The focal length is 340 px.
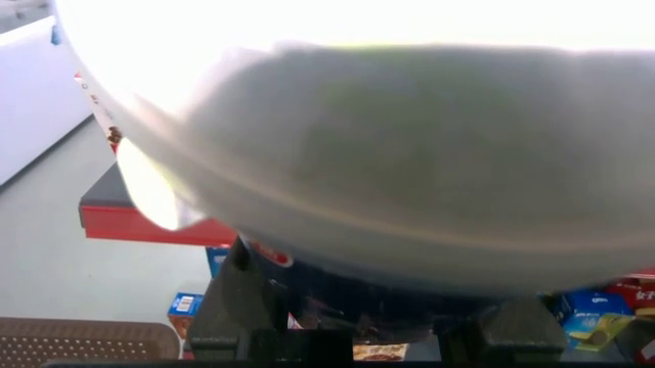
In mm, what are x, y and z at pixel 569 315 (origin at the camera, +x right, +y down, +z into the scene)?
(439, 231, 624)

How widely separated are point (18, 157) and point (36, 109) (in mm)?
244

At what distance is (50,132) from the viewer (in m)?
1.65

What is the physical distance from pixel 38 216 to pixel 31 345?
1.47 meters

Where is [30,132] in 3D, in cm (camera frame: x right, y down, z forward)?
(-137.4, -26.3, 155.1)

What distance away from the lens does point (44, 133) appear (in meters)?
1.62

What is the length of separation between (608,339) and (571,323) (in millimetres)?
100

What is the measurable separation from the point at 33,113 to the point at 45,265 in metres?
0.75

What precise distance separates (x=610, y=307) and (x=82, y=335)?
80.4 cm

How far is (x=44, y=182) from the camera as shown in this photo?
157.0 centimetres

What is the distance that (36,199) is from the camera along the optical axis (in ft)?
4.92

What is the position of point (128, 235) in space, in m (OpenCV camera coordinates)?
(-0.230, 0.053, 0.388)

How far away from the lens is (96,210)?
15.03 inches

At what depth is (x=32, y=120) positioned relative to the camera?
1562 millimetres

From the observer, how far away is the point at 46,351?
0.33 m

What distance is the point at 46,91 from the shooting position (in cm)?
163.2

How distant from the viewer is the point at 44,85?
1.62m
